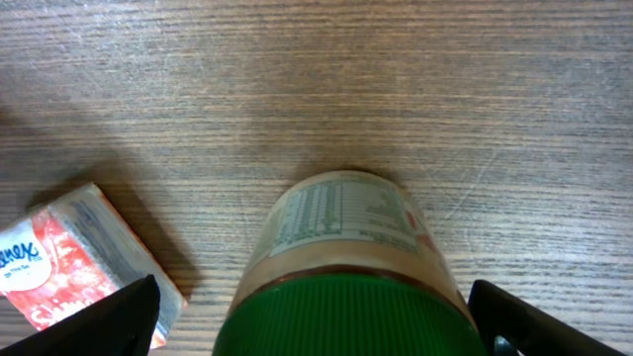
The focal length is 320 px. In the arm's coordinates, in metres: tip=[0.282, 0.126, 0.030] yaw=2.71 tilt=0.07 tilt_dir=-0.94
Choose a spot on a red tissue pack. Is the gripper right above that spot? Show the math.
Red tissue pack: pixel (59, 267)
Where the gripper would land: (319, 220)
Error right in the image ≈ -0.099 m
Error up in the image ≈ -0.010 m
Image right, in the arm's axes = (cos(yaw), sin(yaw)) = (cos(2.71), sin(2.71)) = (-0.908, 0.418)
Image up, in the arm's axes = (-sin(yaw), cos(yaw)) = (-0.418, -0.908)
Move = error right × image right + error up × image up = -0.099 × (-0.908, 0.418) + (-0.010) × (-0.418, -0.908) = (0.094, -0.032) m
Goal = tip + move = (0.282, 0.126) + (0.094, -0.032) = (0.376, 0.094) m
Distance to move = √(0.094² + (-0.032)²) = 0.099 m
Lined up (within 0.02 m)? 0.099 ≥ 0.02, so no
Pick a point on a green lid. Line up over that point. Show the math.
Green lid: pixel (348, 318)
Where the gripper would land: (319, 220)
Error right in the image ≈ 0.009 m
Error up in the image ≈ 0.019 m (measured parallel to the ground, though from here the point appears below the landing spot)
Image right, in the arm's axes = (cos(yaw), sin(yaw)) = (cos(2.71), sin(2.71)) = (-0.908, 0.418)
Image up, in the arm's axes = (-sin(yaw), cos(yaw)) = (-0.418, -0.908)
Move = error right × image right + error up × image up = 0.009 × (-0.908, 0.418) + 0.019 × (-0.418, -0.908) = (-0.016, -0.013) m
Goal = tip + move = (0.282, 0.126) + (-0.016, -0.013) = (0.266, 0.113) m
Distance to move = √((-0.016)² + (-0.013)²) = 0.021 m
Lined up before moving (within 0.02 m)? 0.021 ≥ 0.02, so no
